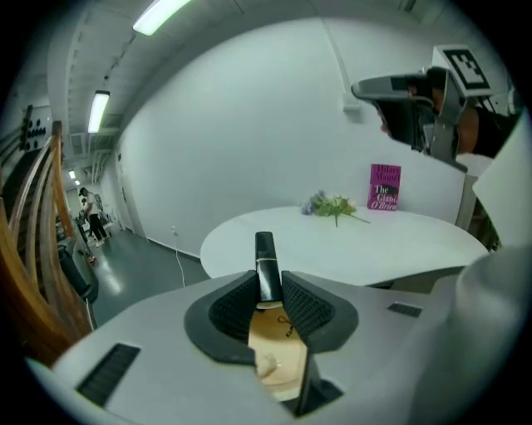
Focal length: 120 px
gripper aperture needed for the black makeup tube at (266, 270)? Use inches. 0.8 in
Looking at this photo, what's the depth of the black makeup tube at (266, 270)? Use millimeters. 111 mm
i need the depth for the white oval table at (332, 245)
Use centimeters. 32.4 cm
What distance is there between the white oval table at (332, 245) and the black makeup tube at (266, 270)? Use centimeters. 29.0 cm
